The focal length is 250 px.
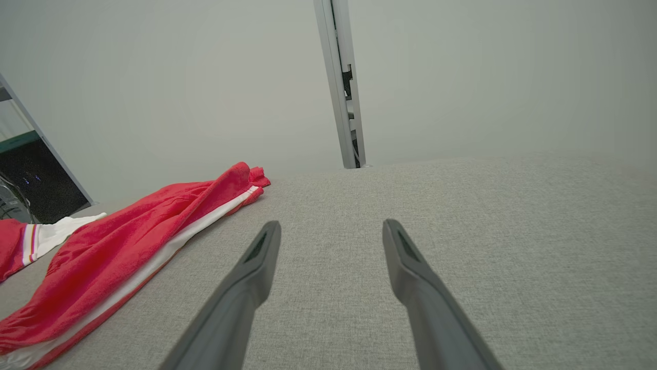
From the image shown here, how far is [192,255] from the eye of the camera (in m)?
0.29

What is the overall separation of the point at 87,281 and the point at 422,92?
2.125ft

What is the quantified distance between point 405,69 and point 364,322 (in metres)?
0.54

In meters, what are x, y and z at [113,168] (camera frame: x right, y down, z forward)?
(-0.711, -0.050, 0.825)

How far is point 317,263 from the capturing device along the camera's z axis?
0.797ft

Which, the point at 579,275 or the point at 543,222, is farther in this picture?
the point at 543,222

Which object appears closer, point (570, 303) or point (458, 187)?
point (570, 303)

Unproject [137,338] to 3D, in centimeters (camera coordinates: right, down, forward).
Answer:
(-16.2, 13.2, 21.1)

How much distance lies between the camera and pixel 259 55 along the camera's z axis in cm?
59.1

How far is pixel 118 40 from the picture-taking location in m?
0.61

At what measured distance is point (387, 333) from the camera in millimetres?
176

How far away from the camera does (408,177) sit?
14.41 inches

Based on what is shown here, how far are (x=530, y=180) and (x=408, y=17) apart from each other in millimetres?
400

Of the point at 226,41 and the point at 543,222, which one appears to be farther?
the point at 226,41

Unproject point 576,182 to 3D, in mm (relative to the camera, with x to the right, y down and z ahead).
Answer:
(294, -2, 289)

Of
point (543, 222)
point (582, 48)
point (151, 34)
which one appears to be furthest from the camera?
point (151, 34)

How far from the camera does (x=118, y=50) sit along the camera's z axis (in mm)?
625

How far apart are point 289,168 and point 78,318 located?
1.827 feet

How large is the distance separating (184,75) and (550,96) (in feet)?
2.83

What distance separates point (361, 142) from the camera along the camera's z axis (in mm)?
674

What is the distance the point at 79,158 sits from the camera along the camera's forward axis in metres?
0.82

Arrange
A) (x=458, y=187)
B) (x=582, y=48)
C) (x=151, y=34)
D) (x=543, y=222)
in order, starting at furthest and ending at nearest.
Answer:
(x=151, y=34)
(x=582, y=48)
(x=458, y=187)
(x=543, y=222)

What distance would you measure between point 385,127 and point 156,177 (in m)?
0.73
